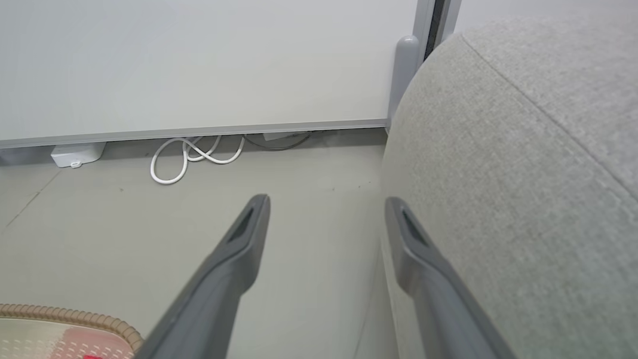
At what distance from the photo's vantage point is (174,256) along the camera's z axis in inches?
18.86

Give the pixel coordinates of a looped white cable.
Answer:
(188,156)

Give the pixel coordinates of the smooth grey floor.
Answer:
[99,227]

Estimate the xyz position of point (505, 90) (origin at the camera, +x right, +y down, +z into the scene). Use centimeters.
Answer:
(10.1, -4.9, 15.5)

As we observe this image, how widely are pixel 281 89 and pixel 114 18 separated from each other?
0.287m

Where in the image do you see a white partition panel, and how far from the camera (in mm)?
(188, 48), 512 mm

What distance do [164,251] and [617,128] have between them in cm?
55.1

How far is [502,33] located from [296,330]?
39.0 cm

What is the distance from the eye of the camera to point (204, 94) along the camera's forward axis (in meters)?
0.568

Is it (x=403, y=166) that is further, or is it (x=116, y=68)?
(x=116, y=68)

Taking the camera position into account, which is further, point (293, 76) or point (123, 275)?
point (293, 76)

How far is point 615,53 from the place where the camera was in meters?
0.134

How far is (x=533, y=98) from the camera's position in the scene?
0.138 meters

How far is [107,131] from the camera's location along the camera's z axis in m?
0.611

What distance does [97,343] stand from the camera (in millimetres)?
266

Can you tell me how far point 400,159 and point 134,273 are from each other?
0.444 m

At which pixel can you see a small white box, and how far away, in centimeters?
(77, 154), 65.7 centimeters

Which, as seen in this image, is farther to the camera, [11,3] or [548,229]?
[11,3]

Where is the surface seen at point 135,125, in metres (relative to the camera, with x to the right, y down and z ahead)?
(-0.374, -0.110, 0.605)

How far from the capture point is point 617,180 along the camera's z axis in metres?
0.092

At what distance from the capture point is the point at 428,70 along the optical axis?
0.243 meters
